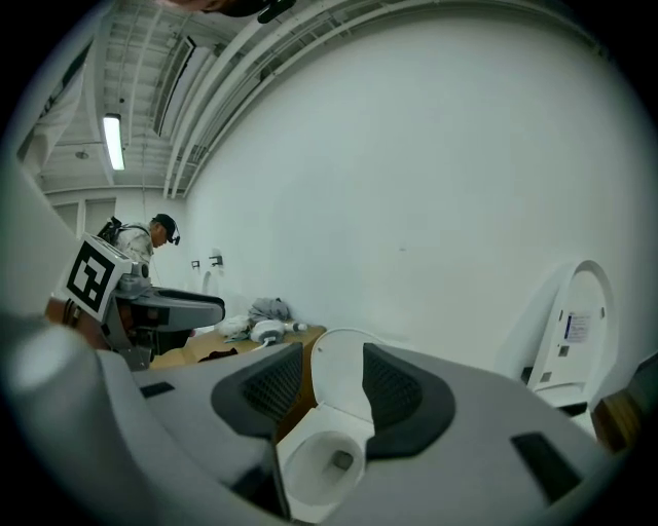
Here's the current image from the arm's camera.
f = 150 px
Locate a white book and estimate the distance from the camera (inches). There isn't a white book in this view.
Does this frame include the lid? Yes
